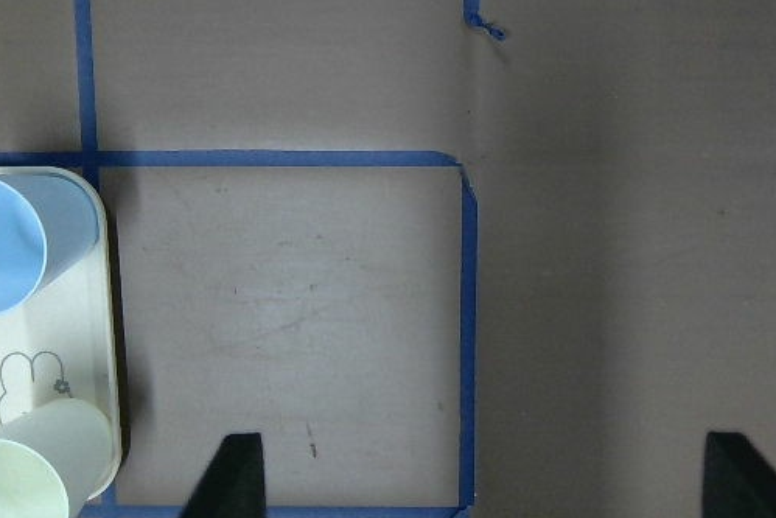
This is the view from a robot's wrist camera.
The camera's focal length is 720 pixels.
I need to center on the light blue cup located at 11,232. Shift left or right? Left
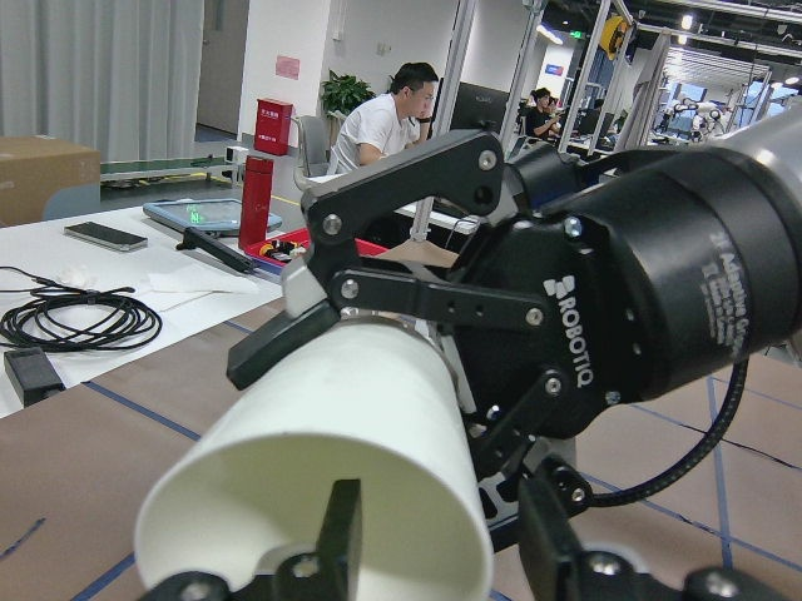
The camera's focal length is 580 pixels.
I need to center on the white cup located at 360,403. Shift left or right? Left
